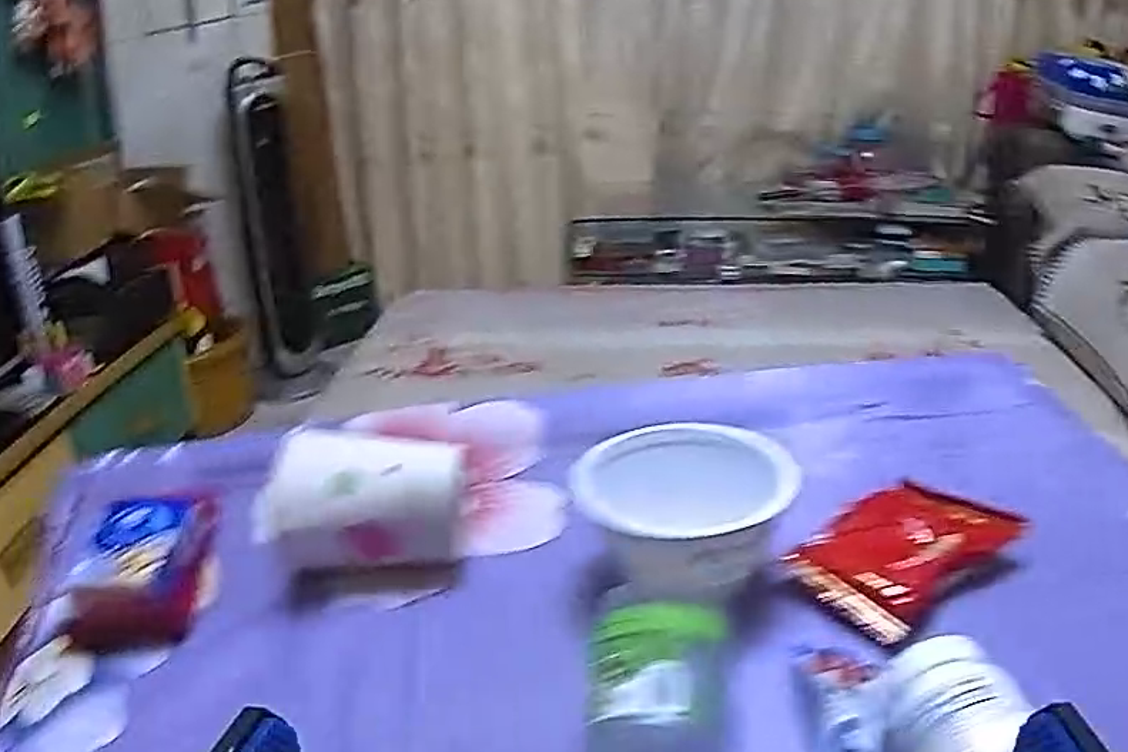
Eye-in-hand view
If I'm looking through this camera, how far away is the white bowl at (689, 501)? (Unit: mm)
405 mm.

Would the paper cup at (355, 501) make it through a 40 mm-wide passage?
No.

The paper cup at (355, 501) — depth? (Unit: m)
0.378 m.

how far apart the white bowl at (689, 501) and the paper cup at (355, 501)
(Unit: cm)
15.2 cm.

